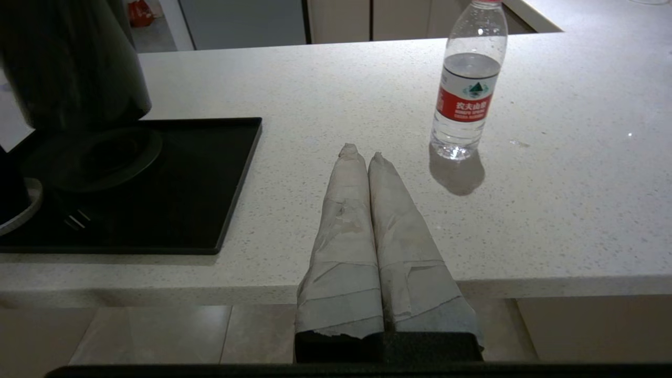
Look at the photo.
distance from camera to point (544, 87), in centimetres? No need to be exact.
Around 54 centimetres.
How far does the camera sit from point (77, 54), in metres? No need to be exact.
Around 0.34 metres.
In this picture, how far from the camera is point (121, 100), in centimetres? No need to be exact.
Around 39 centimetres.
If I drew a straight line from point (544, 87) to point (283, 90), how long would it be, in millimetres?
Around 431 millimetres.
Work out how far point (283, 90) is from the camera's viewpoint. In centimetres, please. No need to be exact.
Around 58 centimetres.
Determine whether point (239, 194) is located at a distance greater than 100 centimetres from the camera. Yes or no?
No.
